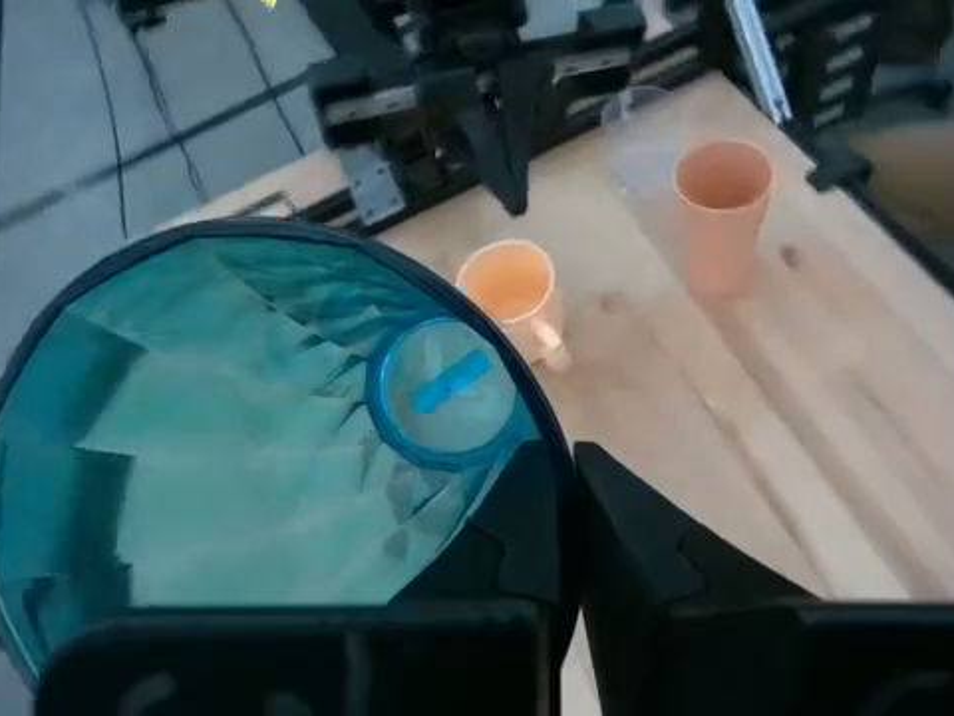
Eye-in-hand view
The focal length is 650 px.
Operator: Verify: width of the taller orange cup located at (722,168) > 40 mm?
Robot: yes
Operator: So how long's the taller orange cup located at (722,168)?
Robot: approximately 139 mm
Operator: distance camera the taller orange cup located at (722,168)
Robot: approximately 533 mm
Operator: the depth at the orange handled mug located at (505,279)?
Robot: approximately 590 mm
